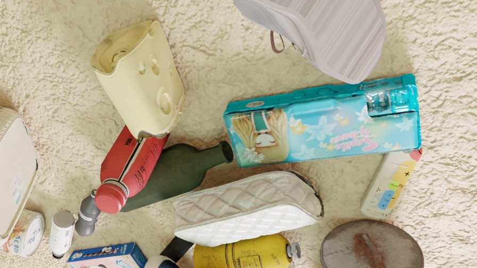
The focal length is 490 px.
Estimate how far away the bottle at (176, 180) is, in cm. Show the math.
Opposite edges: (121, 211), (229, 144)
Real span across the view: about 18.7 cm
Span in pixels = sqrt((229 - 121)^2 + (211 - 144)^2) = 127 px
Distance from the camera = focal length * real span / span in pixels = 490 * 18.7 / 127 = 72.1 cm
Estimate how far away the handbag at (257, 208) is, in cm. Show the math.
Opposite edges: (174, 232), (320, 198)
Real span across the view: about 21.6 cm
Span in pixels = sqrt((320 - 174)^2 + (232 - 198)^2) = 150 px
Distance from the camera = focal length * real span / span in pixels = 490 * 21.6 / 150 = 70.6 cm
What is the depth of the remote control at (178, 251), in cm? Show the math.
Opposite edges: (160, 254), (193, 244)
Real span across the view: about 6.2 cm
Span in pixels = sqrt((193 - 160)^2 + (254 - 244)^2) = 34 px
Distance from the camera = focal length * real span / span in pixels = 490 * 6.2 / 34 = 89.4 cm
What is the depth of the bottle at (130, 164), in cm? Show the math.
Opposite edges: (144, 137), (107, 213)
Real span across the view: about 11.2 cm
Span in pixels = sqrt((144 - 107)^2 + (213 - 137)^2) = 85 px
Distance from the camera = focal length * real span / span in pixels = 490 * 11.2 / 85 = 64.6 cm
